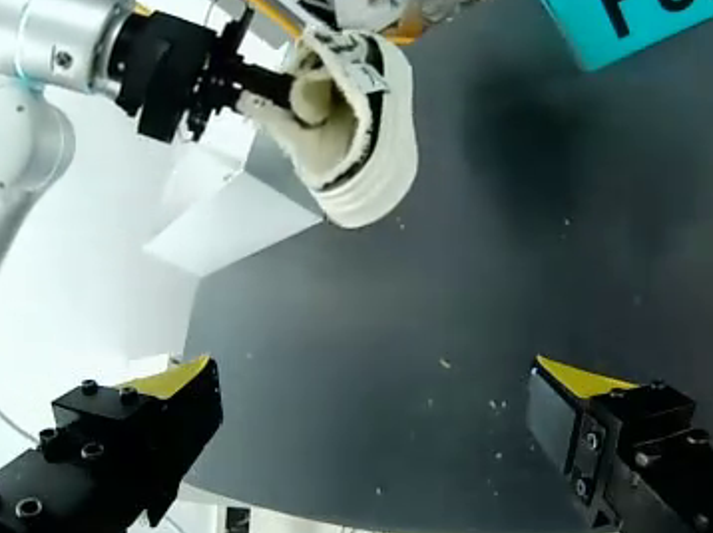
Question: Is point (162,321) less than 0.66 metres from the camera? Write 1 for yes and 0 for no.
Answer: 0

Question: Figure out whether point (281,102) or point (94,372) is nearer the camera.
Answer: point (281,102)

Question: Which is the more faraway one, point (114,327) or point (616,255)?
Answer: point (114,327)

Question: Order point (459,345) and point (299,287) by distance to the camera: which is closest?
Answer: point (459,345)

